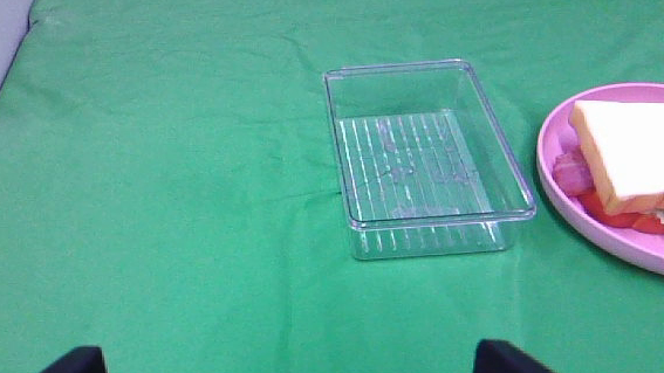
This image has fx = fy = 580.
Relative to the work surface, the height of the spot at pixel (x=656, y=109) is 53 mm.
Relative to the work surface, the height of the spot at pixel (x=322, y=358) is 0 mm.
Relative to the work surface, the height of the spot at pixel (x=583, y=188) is 17 mm.
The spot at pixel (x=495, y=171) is 26 mm above the work surface.
